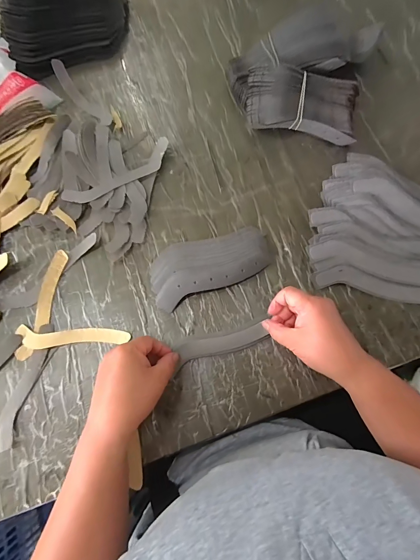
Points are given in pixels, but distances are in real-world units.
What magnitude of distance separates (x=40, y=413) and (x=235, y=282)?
11.92 inches

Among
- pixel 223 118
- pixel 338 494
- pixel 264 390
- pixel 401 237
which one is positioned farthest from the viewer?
pixel 223 118

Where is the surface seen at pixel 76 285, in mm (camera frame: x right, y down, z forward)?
(-189, 9, 411)

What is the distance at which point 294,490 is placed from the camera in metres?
0.220

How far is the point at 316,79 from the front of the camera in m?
0.456

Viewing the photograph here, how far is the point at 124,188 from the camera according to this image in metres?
0.447

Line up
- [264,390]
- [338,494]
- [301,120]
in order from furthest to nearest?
[301,120]
[264,390]
[338,494]

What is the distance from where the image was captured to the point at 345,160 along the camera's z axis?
1.493 feet

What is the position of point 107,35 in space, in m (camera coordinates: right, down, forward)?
(-0.179, -0.428, 0.523)

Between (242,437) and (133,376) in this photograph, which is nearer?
(133,376)

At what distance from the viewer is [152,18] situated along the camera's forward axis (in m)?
0.567

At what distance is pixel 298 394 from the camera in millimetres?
361

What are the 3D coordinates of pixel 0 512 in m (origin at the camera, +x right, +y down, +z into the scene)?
(-0.243, 0.269, 0.326)

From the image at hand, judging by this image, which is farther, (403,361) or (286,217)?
(286,217)

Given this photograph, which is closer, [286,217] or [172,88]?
[286,217]

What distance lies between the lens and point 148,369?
31.6cm

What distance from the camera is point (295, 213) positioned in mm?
440

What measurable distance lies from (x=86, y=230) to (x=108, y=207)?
4.7cm

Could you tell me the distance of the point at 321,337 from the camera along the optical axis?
31.6 centimetres

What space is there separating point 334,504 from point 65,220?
45.1cm

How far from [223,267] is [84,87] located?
1.345 ft

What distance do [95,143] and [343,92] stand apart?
0.400 m

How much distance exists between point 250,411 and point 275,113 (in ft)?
1.408
